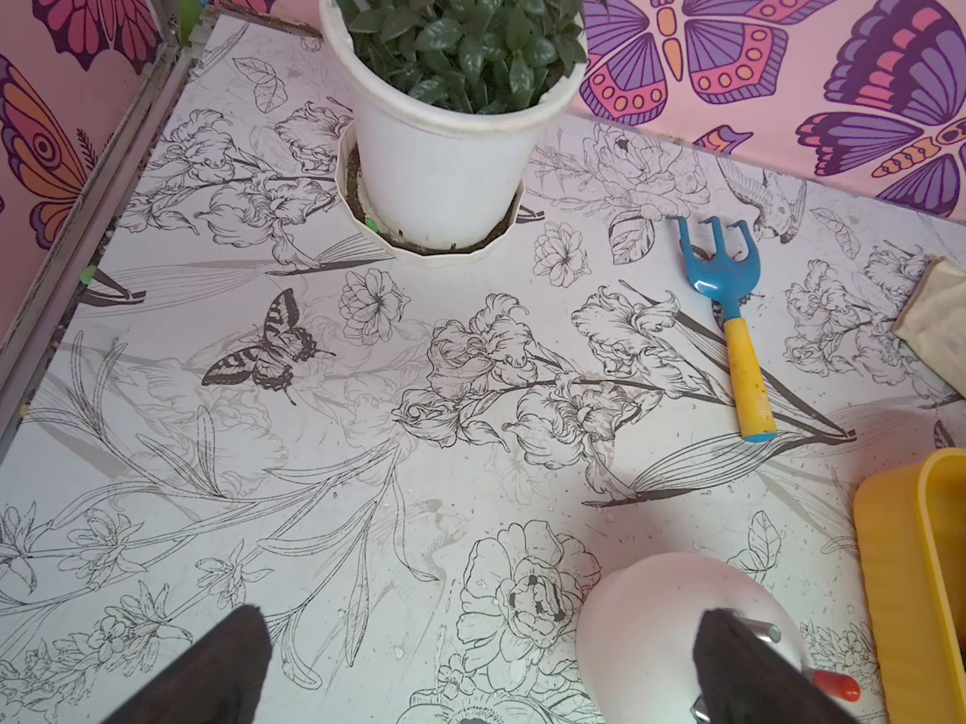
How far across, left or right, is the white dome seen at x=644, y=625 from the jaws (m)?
The lateral move that lines the hand up with the white dome seen at x=644, y=625 is 0.084 m right.
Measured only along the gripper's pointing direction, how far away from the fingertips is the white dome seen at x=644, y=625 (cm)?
Moving straight along its axis, the tool tip reaches the level of the white dome seen at x=644, y=625 after 9.0 cm.
